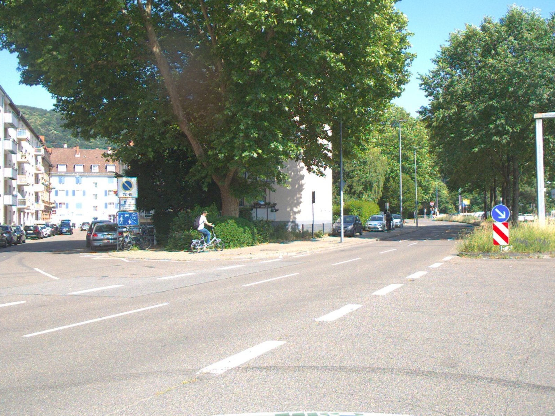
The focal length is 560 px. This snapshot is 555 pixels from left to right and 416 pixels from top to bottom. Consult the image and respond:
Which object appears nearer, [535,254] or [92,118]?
[535,254]

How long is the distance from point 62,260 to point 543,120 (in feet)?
86.5

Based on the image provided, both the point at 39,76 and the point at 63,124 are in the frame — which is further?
the point at 63,124

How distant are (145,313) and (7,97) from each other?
192ft

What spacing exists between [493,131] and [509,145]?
1.72m

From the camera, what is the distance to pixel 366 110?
3391cm

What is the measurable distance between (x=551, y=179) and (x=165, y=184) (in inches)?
1056

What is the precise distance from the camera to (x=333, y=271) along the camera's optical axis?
15430 mm

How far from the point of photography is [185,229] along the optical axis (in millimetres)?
29709

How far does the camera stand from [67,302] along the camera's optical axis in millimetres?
11063

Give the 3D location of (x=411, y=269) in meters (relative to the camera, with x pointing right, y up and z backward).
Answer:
(3.67, -1.60, -15.31)

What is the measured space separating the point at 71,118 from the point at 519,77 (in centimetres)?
2623

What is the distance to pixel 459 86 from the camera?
31678mm

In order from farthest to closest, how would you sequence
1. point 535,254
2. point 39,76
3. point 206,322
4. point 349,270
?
point 39,76 > point 535,254 > point 349,270 > point 206,322

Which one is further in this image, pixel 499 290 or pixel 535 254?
pixel 535 254

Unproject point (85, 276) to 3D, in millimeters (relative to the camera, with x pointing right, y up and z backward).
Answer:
(-5582, -1893, -16392)

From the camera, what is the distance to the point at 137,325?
26.6 feet

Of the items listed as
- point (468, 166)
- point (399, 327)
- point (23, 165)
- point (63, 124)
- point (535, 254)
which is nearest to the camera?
point (399, 327)

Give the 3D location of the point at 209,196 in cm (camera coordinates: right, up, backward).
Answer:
(-410, 68, -3382)

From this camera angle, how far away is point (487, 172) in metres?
50.1

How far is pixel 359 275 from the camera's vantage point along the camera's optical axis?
1397cm

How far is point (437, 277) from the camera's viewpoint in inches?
513

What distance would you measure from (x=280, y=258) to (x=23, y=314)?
1275 centimetres
